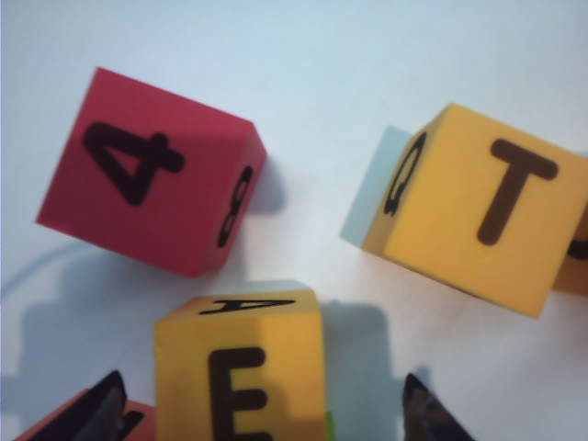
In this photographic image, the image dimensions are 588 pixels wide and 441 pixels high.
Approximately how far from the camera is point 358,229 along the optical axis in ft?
0.574

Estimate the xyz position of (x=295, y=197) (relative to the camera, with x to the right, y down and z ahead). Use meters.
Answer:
(-0.003, -0.010, 0.176)

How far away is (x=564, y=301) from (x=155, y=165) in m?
0.167

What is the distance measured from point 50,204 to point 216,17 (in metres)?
0.104

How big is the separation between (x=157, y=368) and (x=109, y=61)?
0.130 metres

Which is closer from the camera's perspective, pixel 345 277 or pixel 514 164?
pixel 514 164

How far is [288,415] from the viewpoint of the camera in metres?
0.123

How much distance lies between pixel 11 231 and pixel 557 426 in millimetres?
241

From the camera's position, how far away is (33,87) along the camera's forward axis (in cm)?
17.8

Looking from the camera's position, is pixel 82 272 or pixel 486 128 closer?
pixel 486 128

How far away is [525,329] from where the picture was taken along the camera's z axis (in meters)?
0.173

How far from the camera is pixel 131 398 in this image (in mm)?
173

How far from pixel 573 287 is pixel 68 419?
0.183 m

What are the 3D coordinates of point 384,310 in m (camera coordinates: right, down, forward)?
(0.034, 0.037, 0.174)

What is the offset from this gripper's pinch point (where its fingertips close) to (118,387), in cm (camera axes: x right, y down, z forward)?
(-3.1, -0.2, -0.3)

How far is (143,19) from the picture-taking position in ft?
0.585

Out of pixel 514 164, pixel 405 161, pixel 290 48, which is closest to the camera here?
pixel 514 164

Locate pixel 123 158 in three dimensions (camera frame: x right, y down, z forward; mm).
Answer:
(-53, -19, 125)

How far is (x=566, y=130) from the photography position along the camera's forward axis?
6.90 inches

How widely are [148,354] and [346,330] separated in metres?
0.083

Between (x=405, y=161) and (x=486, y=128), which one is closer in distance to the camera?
(x=486, y=128)

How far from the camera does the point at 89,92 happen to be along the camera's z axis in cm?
12.6

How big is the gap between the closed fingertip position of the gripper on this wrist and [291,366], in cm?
3.0

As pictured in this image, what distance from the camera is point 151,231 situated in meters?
0.125

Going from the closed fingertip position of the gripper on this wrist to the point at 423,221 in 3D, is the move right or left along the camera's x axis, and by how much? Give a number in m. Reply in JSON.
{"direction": "right", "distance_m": 0.045}

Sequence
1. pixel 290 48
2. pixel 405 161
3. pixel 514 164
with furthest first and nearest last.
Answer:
pixel 290 48 → pixel 405 161 → pixel 514 164

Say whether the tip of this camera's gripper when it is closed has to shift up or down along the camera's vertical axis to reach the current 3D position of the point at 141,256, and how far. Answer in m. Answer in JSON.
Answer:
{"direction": "up", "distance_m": 0.027}
